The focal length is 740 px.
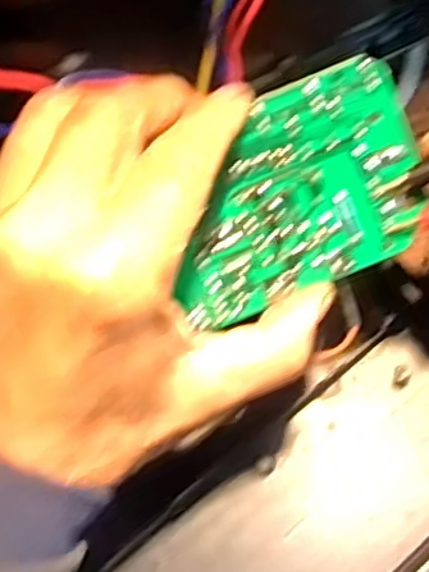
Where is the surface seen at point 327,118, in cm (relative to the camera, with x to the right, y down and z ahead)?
(3.9, -5.8, 25.3)

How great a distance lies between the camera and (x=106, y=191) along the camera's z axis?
22.2 cm

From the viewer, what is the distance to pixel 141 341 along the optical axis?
8.41 inches

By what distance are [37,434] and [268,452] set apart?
0.360ft

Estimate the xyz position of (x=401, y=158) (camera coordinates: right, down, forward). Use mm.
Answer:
(65, -45, 252)

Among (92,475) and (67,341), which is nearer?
(67,341)

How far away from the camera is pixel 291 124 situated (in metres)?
0.254

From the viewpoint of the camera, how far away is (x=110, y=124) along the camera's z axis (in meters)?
0.224

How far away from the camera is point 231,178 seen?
25.9cm

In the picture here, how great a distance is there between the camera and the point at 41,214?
0.698 ft

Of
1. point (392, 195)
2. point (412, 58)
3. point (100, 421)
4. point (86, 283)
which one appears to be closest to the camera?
point (86, 283)

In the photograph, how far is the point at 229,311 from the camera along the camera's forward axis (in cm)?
26.6

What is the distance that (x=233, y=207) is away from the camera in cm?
26.0

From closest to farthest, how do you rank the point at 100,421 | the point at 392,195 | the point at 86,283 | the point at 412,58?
1. the point at 86,283
2. the point at 100,421
3. the point at 392,195
4. the point at 412,58

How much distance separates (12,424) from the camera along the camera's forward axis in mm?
215

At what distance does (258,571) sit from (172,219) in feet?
0.485

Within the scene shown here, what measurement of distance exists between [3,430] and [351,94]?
0.154m

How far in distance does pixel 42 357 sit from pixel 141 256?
39mm

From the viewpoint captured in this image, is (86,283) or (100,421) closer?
(86,283)

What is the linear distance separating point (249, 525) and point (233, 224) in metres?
0.118

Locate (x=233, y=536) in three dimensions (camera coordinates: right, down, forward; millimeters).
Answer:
(8, 97, 285)

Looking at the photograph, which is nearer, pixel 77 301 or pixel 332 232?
pixel 77 301
